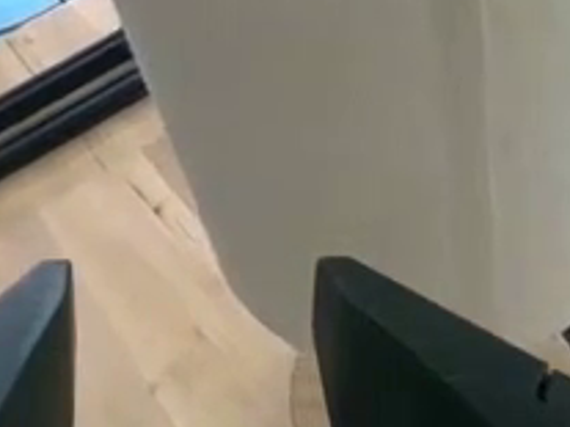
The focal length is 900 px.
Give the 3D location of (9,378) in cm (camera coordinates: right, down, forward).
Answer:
(-2.2, 1.3, 7.0)

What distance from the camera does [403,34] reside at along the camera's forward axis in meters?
0.20

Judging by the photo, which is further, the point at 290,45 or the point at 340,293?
the point at 290,45

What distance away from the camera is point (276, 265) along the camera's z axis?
0.29 meters

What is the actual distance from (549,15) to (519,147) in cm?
3.9

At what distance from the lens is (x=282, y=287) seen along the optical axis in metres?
0.30

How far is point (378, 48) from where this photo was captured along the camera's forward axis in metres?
0.20

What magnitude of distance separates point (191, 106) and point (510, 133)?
0.09 meters

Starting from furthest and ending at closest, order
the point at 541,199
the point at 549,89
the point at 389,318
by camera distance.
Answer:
1. the point at 541,199
2. the point at 549,89
3. the point at 389,318

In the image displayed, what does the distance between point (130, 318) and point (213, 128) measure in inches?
13.10

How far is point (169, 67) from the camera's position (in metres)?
0.24

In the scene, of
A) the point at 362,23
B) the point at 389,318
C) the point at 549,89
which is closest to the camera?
the point at 389,318

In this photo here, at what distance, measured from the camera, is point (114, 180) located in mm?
648

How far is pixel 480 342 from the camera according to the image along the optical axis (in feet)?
0.28

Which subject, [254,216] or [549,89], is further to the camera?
[254,216]

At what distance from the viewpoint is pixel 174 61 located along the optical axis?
240 millimetres

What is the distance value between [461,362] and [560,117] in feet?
0.57

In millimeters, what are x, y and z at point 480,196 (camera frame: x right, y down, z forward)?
(50, -5, 246)

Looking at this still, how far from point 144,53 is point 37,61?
0.54 m

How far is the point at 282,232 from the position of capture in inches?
10.75

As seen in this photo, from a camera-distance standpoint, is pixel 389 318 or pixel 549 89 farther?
pixel 549 89

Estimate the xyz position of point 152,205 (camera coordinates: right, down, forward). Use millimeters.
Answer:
(-94, -6, 624)

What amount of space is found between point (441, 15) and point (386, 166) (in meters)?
0.05
